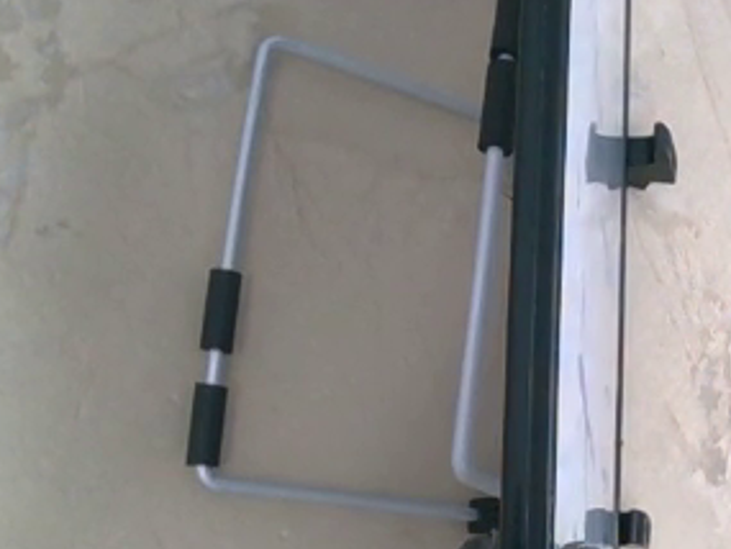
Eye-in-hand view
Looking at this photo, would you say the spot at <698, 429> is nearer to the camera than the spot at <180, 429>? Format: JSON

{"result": false}

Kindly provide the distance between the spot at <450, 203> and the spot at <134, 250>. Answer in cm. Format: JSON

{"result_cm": 11.6}

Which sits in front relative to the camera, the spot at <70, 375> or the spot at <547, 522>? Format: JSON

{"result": "spot at <547, 522>"}

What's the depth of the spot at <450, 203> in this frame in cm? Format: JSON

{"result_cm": 42.0}

